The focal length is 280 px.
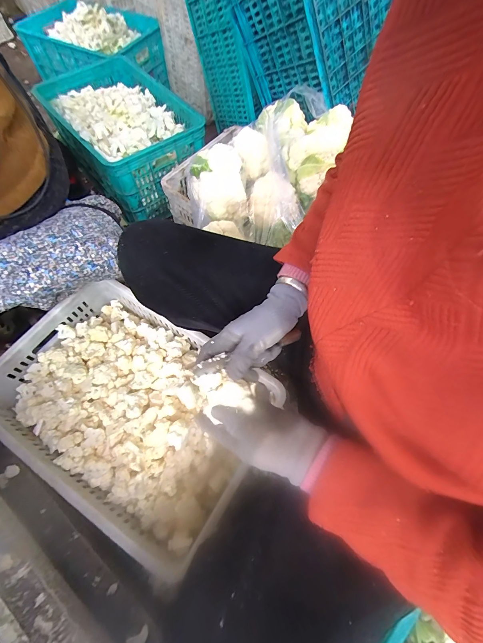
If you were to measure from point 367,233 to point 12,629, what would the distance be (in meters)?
0.46

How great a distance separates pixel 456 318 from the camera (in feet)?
0.49

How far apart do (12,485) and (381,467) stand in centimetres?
57.8

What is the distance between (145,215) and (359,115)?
3.179 feet

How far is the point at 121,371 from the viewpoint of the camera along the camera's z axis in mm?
615

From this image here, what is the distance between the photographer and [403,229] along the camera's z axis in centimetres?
17.5

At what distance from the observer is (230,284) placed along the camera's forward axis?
15.91 inches

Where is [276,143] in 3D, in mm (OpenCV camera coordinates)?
(79, -405, 644)

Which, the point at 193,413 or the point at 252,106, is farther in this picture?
the point at 252,106

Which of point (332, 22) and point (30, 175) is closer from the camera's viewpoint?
point (30, 175)

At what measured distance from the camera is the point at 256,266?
40.6 centimetres

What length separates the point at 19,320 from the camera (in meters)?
0.86

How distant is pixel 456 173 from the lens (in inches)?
5.76

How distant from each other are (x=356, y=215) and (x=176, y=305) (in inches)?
11.40

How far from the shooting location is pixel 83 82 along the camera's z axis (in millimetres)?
1059

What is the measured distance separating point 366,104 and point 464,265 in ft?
0.38

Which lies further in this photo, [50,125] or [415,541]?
[50,125]

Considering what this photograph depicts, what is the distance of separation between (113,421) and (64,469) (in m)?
0.11

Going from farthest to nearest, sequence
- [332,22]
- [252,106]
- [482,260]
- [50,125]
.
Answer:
1. [50,125]
2. [252,106]
3. [332,22]
4. [482,260]

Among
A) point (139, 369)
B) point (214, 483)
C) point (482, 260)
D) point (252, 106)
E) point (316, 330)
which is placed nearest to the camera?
point (482, 260)

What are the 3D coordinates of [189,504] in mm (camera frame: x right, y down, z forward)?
(-86, 302, 468)

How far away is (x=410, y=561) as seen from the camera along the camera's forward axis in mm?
226

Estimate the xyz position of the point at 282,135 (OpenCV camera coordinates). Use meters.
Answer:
(0.107, -0.483, 0.736)
